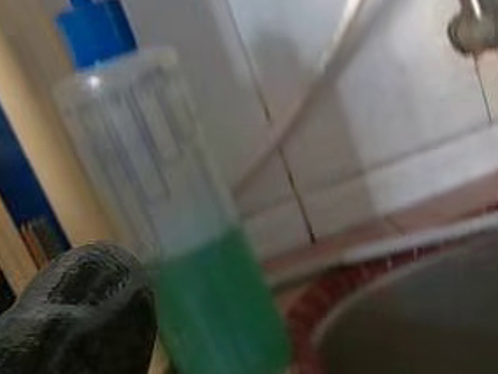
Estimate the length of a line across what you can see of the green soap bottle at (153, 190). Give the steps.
True span ≈ 5.4 cm
Edge pixels: (107, 209), (213, 167)
Apparent span = √((213 − 107)² + (209 − 167)²) = 114 px
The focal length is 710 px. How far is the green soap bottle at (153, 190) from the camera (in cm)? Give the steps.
Depth = focal length × true span ÷ apparent span = 710 × 5.4 ÷ 114 = 33.6 cm
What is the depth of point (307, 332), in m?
0.43
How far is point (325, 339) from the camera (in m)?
0.44
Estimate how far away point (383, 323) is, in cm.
47.5
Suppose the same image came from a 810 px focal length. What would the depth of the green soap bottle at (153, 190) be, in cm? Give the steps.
Depth = focal length × true span ÷ apparent span = 810 × 5.4 ÷ 114 = 38.4 cm
